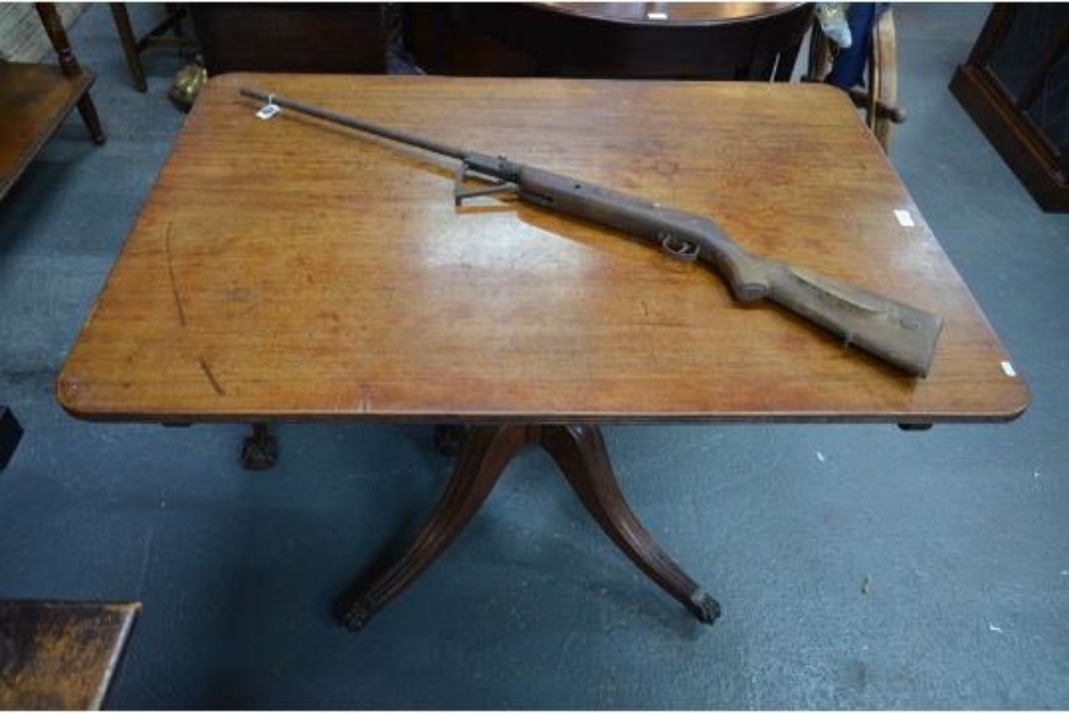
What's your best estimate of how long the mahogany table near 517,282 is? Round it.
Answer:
1.2 metres.
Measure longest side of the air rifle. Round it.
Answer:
1.0 metres.
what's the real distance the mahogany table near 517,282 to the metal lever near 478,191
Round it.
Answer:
0.2 metres.
